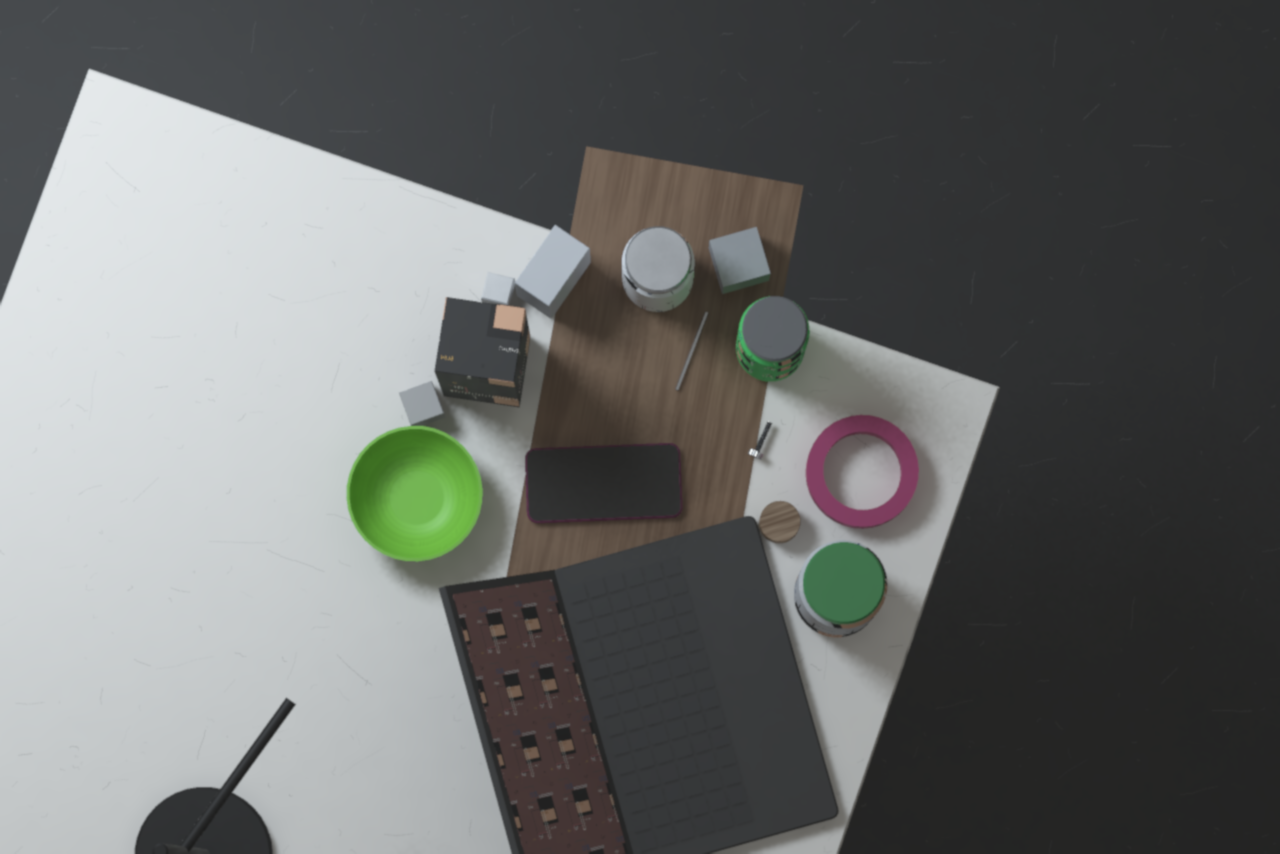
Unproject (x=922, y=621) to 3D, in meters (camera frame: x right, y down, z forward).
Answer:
(0.323, 0.223, 4.704)

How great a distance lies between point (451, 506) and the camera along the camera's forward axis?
3.974m

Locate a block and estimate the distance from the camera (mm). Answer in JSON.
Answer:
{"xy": [422, 404], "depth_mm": 3957}

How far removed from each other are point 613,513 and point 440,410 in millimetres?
194

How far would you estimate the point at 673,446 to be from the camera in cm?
397.7

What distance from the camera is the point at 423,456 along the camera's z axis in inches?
156.52

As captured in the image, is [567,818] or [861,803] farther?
[861,803]

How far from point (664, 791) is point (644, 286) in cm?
48.5

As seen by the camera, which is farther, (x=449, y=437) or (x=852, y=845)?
(x=852, y=845)

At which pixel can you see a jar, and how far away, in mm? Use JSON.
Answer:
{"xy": [772, 338], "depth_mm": 3857}

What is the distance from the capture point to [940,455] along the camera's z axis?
398.6 cm

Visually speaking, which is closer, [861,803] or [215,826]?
[215,826]

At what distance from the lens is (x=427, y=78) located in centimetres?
477.6

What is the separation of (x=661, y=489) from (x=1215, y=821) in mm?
1025

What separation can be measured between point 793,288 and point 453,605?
105.7 cm

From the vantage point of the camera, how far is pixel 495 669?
3.830 m

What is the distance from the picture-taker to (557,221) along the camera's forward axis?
4757 mm

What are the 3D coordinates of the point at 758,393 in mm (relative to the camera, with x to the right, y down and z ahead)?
(115, -33, 3992)

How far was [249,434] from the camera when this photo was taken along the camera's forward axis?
156.98 inches
